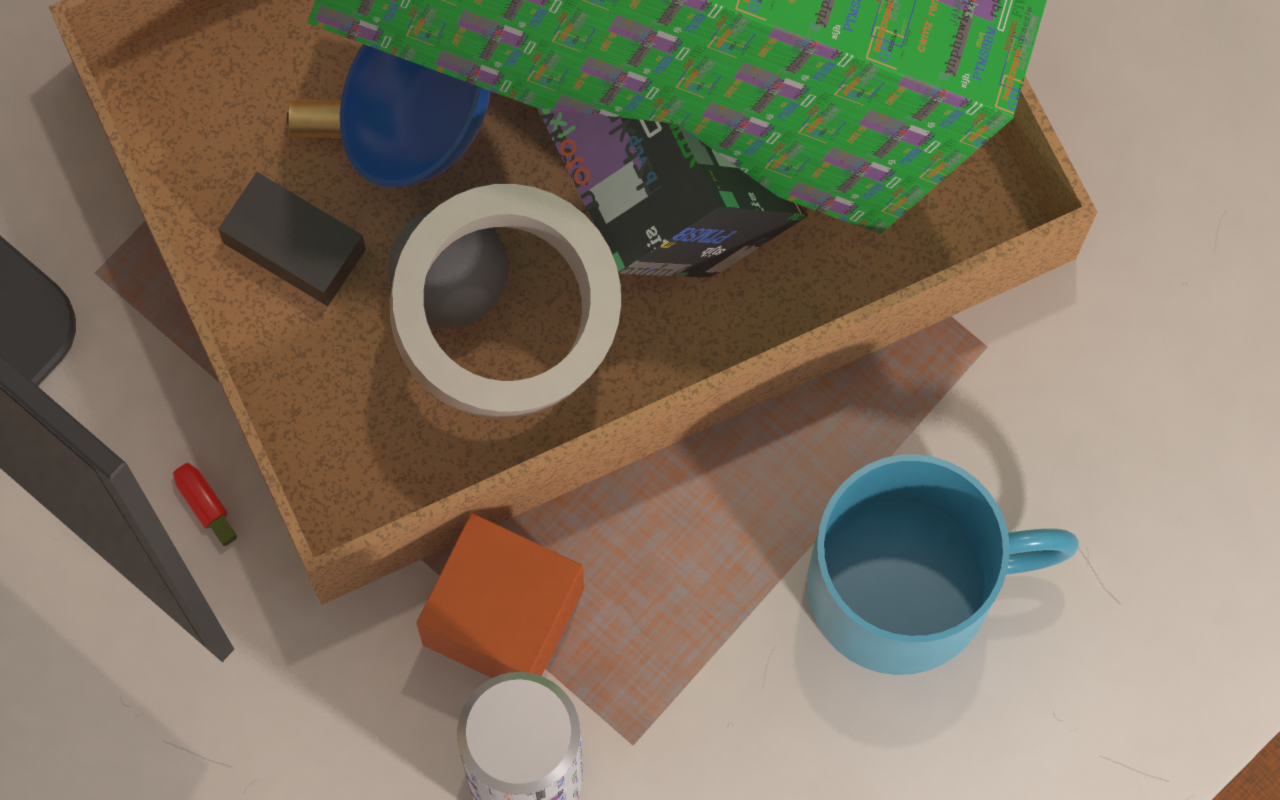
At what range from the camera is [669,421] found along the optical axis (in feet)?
5.224

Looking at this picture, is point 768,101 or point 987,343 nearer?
point 768,101

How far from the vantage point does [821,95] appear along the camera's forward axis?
1.476m

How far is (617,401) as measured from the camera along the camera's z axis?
1.641 metres

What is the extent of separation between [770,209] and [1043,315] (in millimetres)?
154

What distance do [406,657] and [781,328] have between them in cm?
23.9

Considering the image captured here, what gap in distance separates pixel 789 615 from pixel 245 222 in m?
0.319

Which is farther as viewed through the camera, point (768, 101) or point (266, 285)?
point (266, 285)

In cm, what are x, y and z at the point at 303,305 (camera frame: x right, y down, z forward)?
(-16.2, -4.5, 165.2)

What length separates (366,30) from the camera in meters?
1.566

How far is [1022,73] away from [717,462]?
286 millimetres

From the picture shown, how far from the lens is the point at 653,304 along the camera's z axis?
1.654 m

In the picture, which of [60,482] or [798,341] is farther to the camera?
[798,341]

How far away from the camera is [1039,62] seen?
5.544 ft

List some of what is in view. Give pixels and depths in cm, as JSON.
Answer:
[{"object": "mug", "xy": [916, 563], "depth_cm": 162.1}, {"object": "bowl", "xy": [406, 118], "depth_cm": 165.2}]

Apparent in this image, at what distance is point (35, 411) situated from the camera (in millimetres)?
1183

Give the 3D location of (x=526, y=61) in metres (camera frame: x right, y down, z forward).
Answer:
(-0.051, -0.152, 1.543)

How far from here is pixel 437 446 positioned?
1635 millimetres
